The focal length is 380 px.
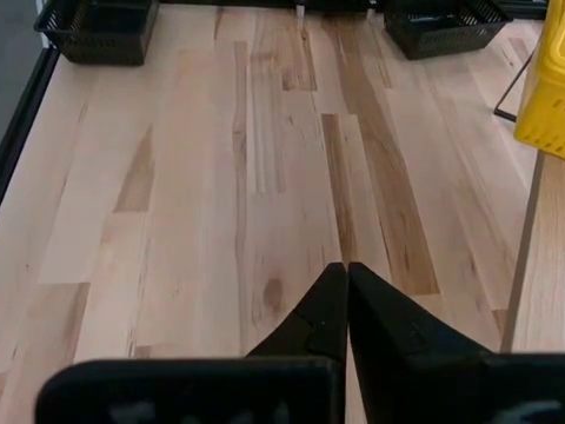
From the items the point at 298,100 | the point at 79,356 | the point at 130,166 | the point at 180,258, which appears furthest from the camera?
the point at 298,100

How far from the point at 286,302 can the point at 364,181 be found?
158 mm

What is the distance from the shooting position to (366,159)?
0.43 metres

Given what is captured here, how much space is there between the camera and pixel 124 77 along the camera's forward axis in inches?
19.22

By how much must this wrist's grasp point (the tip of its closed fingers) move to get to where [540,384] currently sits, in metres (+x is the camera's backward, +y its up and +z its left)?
(0.074, 0.003, -0.003)

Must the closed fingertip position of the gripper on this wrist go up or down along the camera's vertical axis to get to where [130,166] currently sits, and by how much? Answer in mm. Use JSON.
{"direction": "up", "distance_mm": 67}

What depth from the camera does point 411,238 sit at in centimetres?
37.4

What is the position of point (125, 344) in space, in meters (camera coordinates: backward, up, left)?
(-0.318, -0.107, 0.126)

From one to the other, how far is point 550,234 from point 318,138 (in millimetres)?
278

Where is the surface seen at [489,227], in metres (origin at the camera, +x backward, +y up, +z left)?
(-0.382, -0.017, -0.217)

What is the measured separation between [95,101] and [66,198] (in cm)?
13.5

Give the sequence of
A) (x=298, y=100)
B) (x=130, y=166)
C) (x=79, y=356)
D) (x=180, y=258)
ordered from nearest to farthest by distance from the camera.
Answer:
(x=79, y=356) → (x=180, y=258) → (x=130, y=166) → (x=298, y=100)

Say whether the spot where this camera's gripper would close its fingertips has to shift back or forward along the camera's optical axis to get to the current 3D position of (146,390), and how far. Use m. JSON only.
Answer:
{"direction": "back", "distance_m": 0.071}

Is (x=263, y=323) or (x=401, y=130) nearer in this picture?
(x=263, y=323)

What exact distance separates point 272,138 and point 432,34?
10.47 inches

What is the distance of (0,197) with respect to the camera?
0.39 meters

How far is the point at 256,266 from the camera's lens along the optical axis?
35.5 centimetres

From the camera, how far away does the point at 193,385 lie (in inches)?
1.41

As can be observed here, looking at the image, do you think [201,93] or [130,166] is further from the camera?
[201,93]

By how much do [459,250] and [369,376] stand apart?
0.33 m

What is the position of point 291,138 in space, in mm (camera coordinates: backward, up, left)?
(-441, 85, -11)

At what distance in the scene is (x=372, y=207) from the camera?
0.39 meters

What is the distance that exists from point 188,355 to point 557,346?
0.840ft

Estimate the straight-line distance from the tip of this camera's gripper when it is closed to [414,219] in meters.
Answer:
0.30

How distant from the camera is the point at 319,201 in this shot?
0.40 metres

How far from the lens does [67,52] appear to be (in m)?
0.48

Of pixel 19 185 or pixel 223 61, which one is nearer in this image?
pixel 19 185
